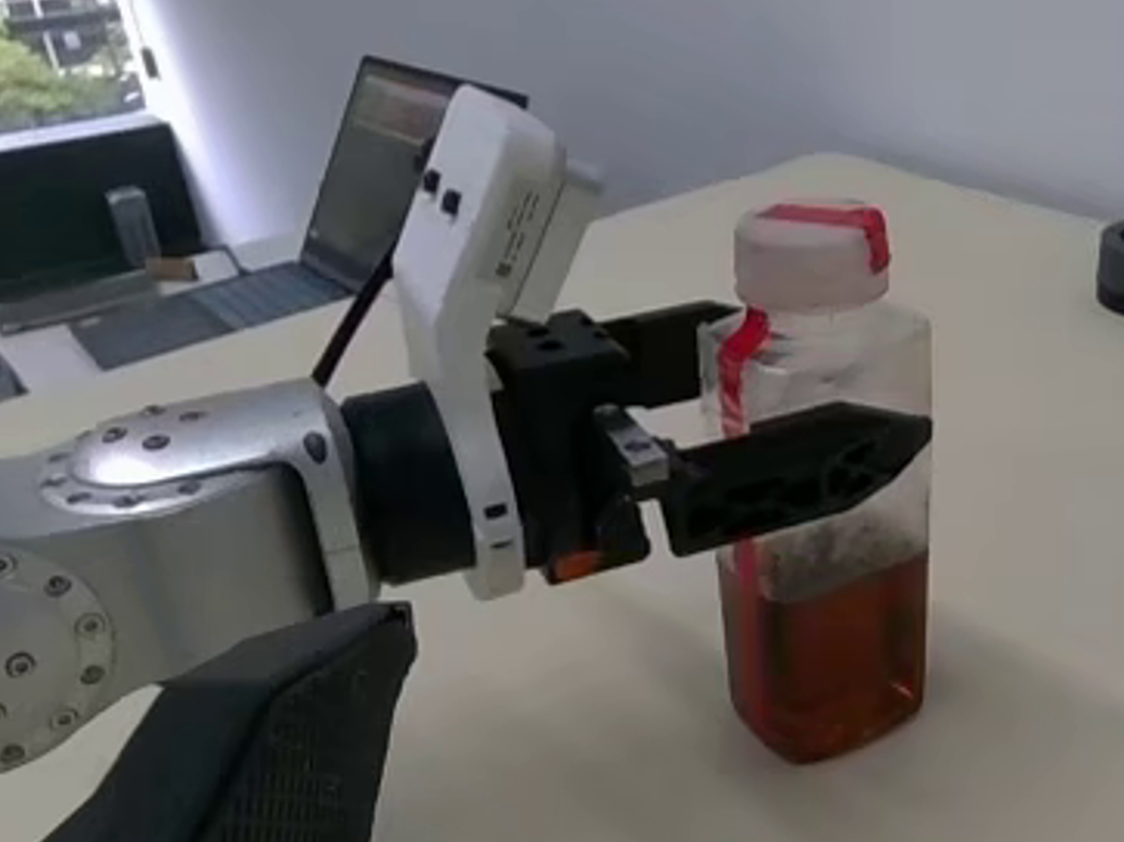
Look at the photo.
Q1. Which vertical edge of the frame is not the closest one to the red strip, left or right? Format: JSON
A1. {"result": "left"}

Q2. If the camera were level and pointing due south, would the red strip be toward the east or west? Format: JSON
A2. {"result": "west"}

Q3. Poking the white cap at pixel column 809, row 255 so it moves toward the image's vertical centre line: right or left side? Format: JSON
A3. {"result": "right"}

